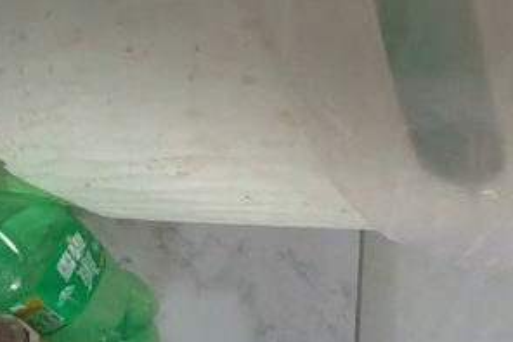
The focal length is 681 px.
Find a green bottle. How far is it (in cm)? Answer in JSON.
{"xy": [40, 264], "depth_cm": 32.5}
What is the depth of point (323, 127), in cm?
22.9
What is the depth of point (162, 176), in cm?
28.9
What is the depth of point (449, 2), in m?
0.187
